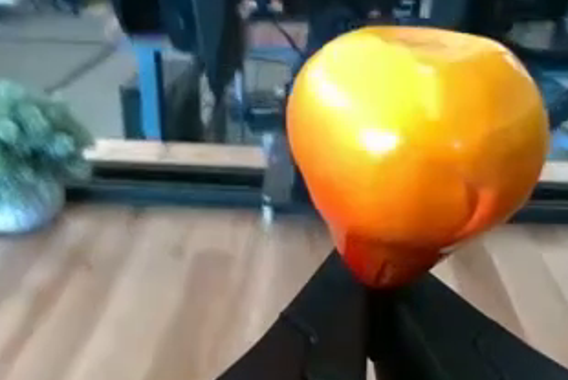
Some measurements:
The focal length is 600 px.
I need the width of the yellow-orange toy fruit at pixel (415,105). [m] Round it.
0.04 m.
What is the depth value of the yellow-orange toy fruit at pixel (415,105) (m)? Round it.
0.08 m.
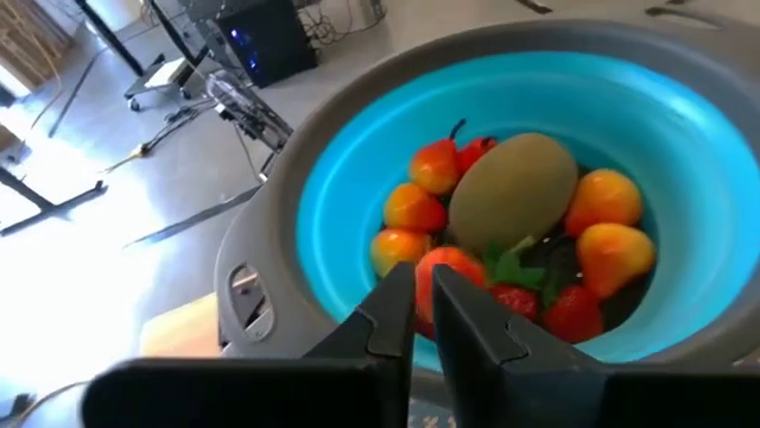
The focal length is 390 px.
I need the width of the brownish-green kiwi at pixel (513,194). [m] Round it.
0.05 m.
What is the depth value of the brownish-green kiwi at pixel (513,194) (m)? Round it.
0.18 m.
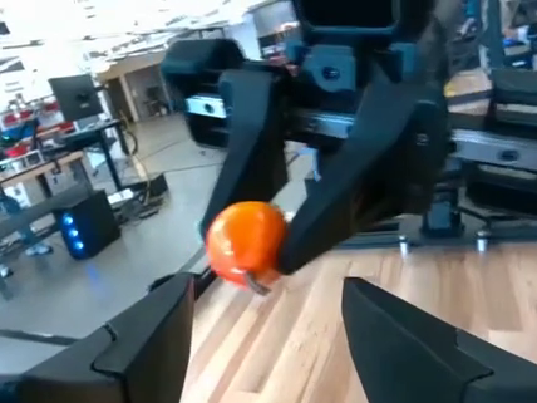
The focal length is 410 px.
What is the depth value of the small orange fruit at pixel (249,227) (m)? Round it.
0.13 m.
